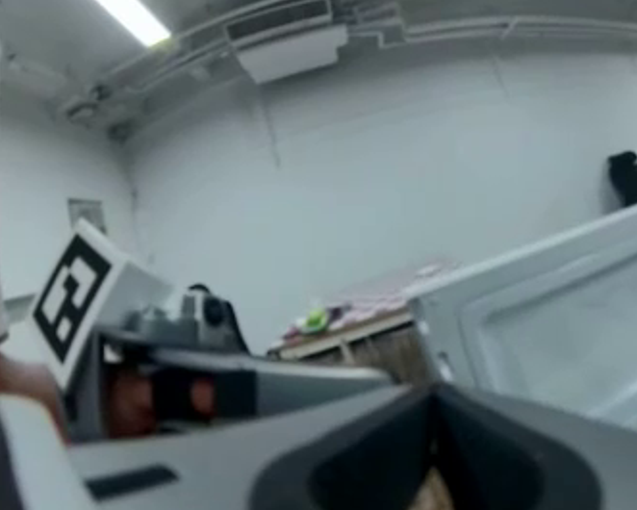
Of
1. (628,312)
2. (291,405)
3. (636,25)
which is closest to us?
(291,405)

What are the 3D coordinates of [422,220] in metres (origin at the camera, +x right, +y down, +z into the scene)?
(1.014, -0.350, 2.744)

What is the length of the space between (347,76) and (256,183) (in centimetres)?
147.3

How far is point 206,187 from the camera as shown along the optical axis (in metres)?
3.224

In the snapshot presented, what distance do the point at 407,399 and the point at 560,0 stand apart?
4.558m

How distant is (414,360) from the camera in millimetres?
2150

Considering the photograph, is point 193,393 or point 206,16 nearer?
point 193,393

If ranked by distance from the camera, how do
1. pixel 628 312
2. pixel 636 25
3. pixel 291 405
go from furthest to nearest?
pixel 636 25 > pixel 628 312 > pixel 291 405

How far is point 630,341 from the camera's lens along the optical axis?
0.577 ft

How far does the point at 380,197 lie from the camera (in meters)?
2.826

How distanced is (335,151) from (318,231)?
0.836 m

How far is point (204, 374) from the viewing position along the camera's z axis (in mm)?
124

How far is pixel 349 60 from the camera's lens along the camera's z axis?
2824 mm

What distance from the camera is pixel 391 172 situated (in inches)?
109.66

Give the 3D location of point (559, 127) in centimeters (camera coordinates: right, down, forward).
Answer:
(259.1, -149.7, 230.8)

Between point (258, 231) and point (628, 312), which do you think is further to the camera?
point (258, 231)

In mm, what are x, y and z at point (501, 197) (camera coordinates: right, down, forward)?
(1847, -615, 2534)

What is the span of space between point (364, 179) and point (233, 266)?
5.339ft

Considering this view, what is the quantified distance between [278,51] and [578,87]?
342.6 cm

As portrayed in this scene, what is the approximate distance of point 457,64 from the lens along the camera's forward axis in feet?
8.405

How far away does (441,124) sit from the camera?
2640mm

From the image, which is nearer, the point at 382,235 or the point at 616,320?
the point at 616,320

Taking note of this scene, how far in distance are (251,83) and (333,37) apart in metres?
1.139
